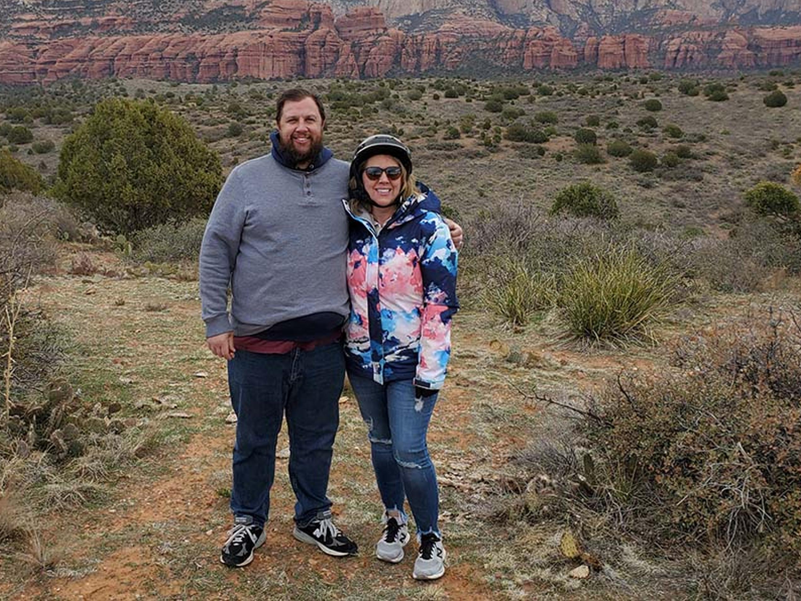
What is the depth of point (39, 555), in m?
2.832
